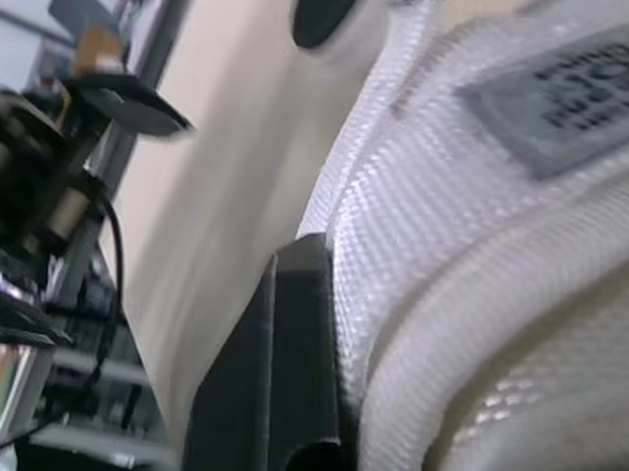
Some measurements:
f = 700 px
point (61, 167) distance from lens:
26.1 cm
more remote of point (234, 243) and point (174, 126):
point (234, 243)
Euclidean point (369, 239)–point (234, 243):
29.9 cm
